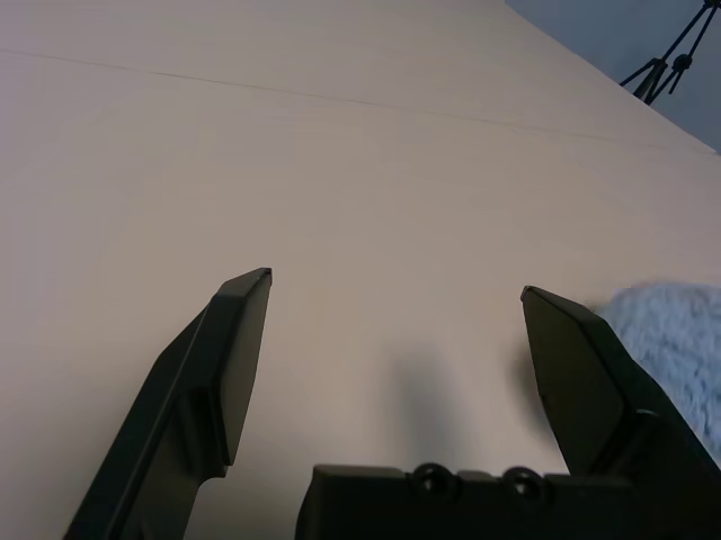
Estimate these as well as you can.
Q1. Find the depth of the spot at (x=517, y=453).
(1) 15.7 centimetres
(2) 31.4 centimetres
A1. (1) 15.7 centimetres

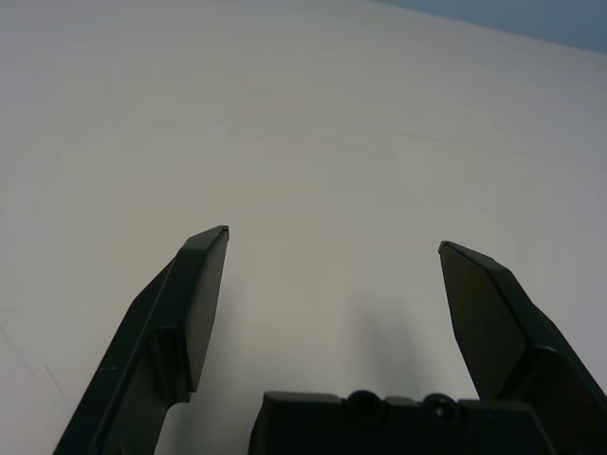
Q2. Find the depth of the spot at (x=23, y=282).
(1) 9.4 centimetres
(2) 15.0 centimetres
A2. (2) 15.0 centimetres

